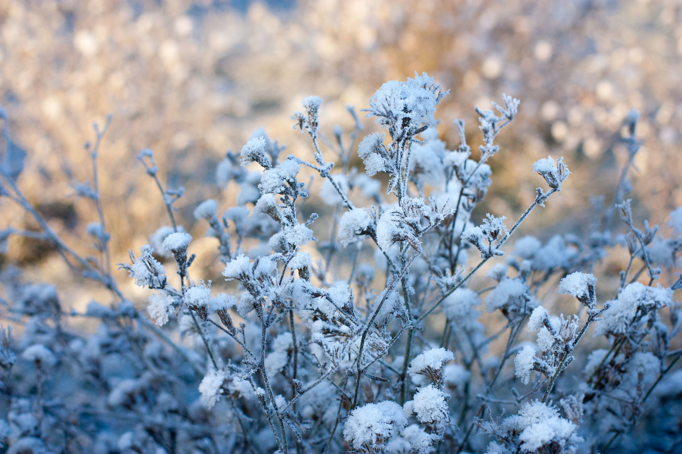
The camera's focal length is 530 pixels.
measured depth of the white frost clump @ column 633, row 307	23.3 centimeters
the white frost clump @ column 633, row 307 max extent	3.8 centimeters
